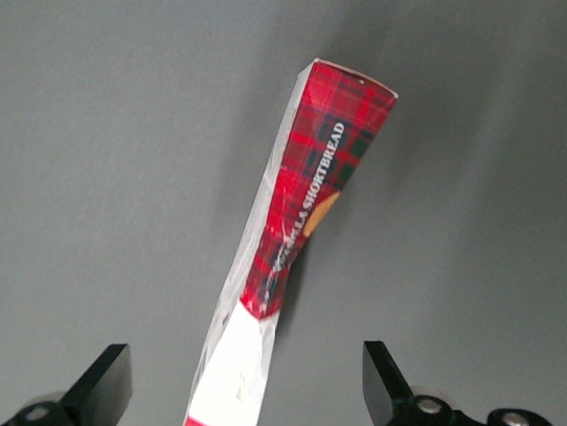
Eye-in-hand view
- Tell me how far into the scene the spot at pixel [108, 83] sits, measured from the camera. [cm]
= 25.9
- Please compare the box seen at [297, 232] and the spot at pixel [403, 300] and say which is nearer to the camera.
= box seen at [297, 232]
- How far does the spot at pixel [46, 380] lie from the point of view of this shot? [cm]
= 30.9
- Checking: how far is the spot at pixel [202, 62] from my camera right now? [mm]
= 259
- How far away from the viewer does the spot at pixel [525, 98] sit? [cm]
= 27.6
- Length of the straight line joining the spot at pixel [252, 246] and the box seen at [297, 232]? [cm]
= 3.6
